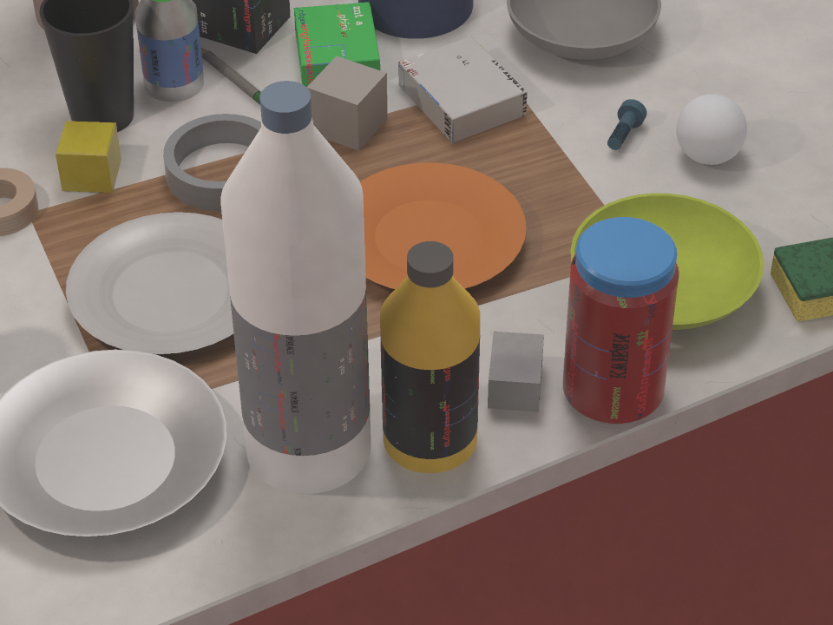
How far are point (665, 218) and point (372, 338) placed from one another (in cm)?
25.3

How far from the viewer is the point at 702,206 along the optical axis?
1.492 meters

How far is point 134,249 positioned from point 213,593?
1.093 feet

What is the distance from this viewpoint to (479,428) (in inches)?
54.00

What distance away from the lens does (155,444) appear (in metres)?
1.356

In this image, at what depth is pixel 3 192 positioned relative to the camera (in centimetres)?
154.5

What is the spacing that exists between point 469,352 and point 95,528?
0.274m

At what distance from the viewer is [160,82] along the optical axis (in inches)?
63.90

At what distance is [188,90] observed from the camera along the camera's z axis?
5.360 ft

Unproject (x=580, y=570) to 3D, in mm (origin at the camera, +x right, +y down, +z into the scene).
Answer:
(192, 302, 2263)

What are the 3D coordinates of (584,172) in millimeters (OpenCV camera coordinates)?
(136, -114, 1569)

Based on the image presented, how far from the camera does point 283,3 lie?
1.698m

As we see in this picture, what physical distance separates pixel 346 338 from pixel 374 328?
0.662 feet

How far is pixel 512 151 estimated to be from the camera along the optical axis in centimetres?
158.7

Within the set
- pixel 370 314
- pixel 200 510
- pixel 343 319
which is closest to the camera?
pixel 343 319

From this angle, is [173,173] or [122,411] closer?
[122,411]

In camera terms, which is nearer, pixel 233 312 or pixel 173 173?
pixel 233 312
